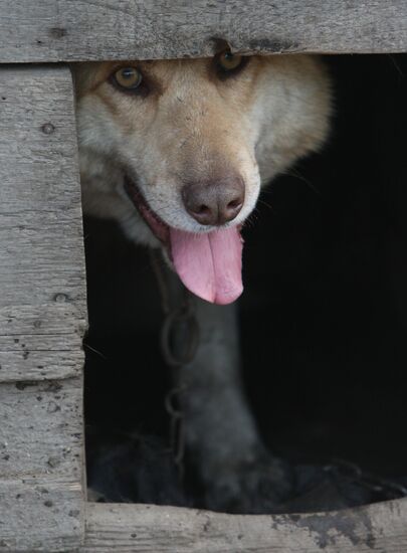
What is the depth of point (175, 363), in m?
3.359
